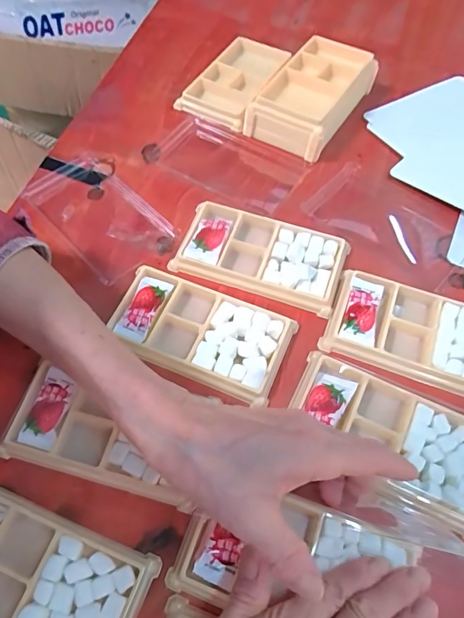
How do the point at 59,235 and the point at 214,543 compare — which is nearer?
the point at 214,543

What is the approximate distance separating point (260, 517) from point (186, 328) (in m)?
0.17

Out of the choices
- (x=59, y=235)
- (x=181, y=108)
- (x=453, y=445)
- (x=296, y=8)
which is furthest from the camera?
(x=296, y=8)

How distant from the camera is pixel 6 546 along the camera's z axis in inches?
9.11

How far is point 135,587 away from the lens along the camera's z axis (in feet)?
0.74

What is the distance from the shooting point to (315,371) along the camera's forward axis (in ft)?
1.06

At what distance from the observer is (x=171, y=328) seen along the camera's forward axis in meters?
0.34

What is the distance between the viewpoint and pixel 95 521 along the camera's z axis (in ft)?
0.82

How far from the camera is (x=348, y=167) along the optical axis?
0.44m

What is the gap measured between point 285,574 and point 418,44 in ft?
2.17

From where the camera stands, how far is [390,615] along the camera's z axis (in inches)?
8.70

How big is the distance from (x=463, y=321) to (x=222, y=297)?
182 mm

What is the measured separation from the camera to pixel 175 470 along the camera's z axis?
7.65 inches

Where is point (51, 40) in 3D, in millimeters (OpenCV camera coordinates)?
(-514, -739, 1257)

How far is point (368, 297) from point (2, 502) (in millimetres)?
300

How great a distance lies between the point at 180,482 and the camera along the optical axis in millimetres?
195

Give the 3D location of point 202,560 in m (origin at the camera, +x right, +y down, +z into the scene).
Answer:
(-0.018, 0.148, 0.236)

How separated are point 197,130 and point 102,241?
0.17 metres

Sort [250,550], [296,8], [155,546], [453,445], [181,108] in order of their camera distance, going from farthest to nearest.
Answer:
[296,8], [181,108], [453,445], [155,546], [250,550]

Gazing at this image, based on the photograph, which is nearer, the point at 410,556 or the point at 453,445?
the point at 410,556

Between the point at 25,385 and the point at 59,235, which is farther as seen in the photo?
the point at 59,235

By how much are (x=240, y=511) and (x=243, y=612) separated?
2.42 inches

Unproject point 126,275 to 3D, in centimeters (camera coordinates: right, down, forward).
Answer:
(-9.0, -2.6, 35.7)
